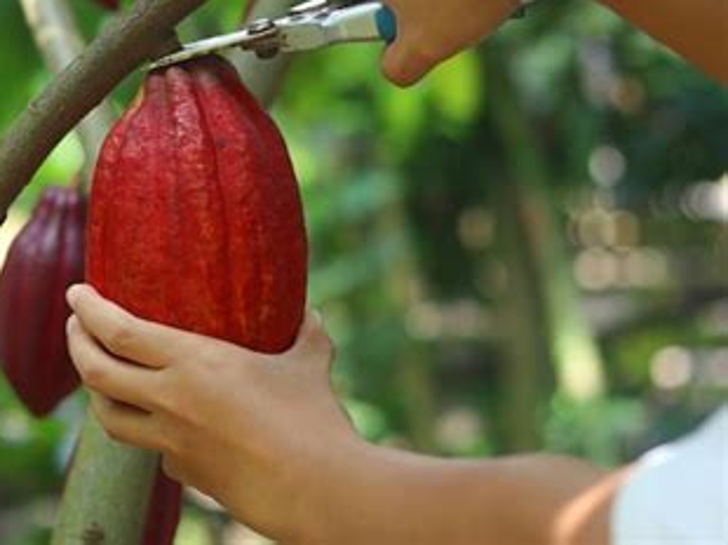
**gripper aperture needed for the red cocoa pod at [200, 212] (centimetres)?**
about 9.6cm

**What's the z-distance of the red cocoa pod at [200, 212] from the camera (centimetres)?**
about 137.3cm

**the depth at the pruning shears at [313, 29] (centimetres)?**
about 136.9cm

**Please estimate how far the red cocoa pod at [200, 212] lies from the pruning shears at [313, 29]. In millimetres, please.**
about 95mm

